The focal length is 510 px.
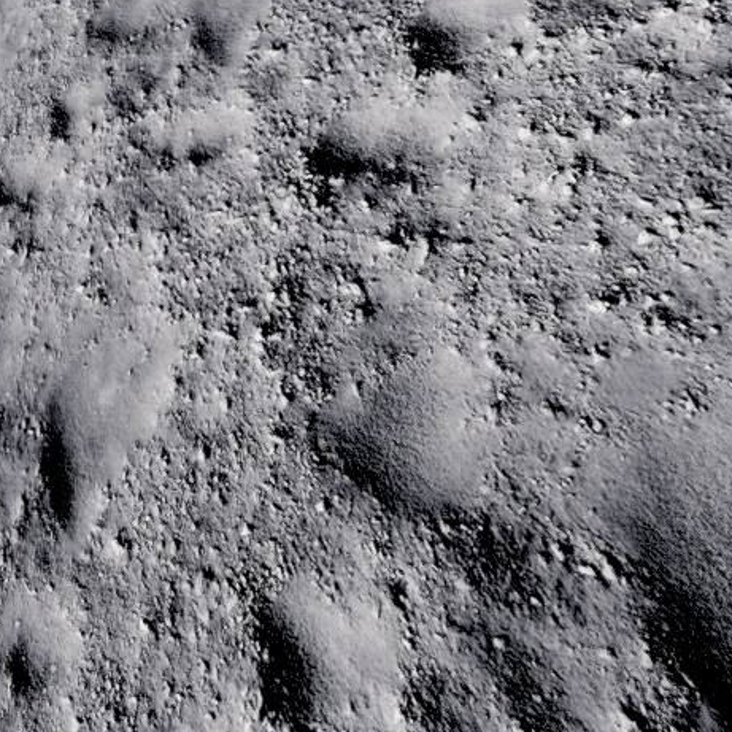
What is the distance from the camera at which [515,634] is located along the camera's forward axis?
2.30 metres

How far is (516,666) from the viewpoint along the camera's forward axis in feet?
7.40

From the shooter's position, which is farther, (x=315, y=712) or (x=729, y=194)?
(x=729, y=194)

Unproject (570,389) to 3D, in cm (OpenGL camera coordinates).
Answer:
(102, -13, -263)

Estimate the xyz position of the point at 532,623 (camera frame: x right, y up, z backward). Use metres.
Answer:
(0.75, -1.17, -2.30)

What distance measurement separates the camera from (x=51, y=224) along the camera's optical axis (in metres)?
4.88

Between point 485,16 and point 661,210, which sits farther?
point 485,16

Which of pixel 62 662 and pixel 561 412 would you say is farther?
pixel 62 662

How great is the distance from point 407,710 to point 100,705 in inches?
76.5

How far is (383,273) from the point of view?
3.28 m

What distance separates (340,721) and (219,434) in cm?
178

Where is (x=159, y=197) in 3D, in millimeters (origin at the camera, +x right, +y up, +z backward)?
(-1808, 1453, -4381)

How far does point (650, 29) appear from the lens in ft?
10.3

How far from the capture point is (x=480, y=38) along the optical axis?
3596 millimetres

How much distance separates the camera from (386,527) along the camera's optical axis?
8.81ft

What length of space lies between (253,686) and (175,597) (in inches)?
28.8

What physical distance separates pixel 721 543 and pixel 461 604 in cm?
112

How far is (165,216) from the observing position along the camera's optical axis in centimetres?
427

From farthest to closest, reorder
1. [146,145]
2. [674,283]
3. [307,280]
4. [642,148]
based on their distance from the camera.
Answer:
1. [146,145]
2. [307,280]
3. [642,148]
4. [674,283]

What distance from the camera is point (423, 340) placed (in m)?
3.02

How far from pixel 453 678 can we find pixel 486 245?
230 centimetres

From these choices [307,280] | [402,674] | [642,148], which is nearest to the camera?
[402,674]

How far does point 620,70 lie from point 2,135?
641 centimetres
